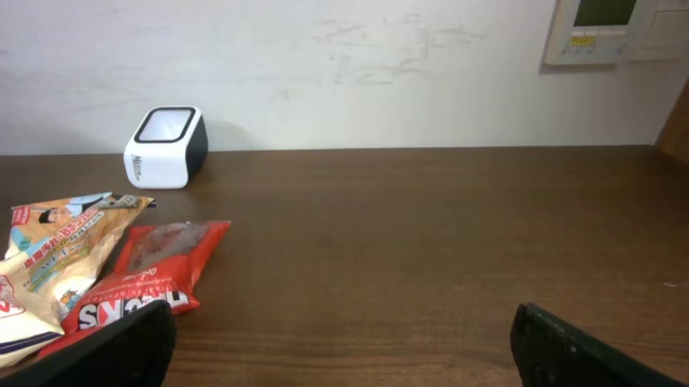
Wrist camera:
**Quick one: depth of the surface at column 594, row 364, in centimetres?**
6.5 centimetres

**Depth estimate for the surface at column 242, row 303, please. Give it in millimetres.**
319 millimetres

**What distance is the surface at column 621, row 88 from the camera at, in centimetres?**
58.6 centimetres

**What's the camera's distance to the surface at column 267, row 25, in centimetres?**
53.0 centimetres

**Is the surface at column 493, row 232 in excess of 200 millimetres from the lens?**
yes

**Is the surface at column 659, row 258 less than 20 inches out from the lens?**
yes

